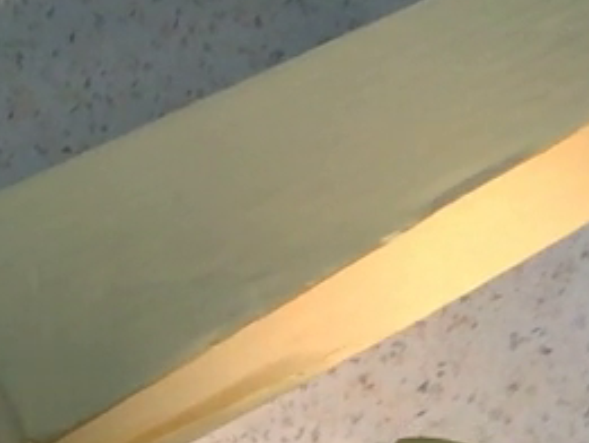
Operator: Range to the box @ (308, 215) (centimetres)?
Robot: 13.5
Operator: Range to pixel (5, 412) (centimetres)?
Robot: 11.4
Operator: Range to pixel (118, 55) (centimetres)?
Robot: 25.2
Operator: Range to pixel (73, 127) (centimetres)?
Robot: 24.2
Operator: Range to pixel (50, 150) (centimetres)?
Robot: 23.8
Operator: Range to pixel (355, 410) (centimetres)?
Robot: 26.2
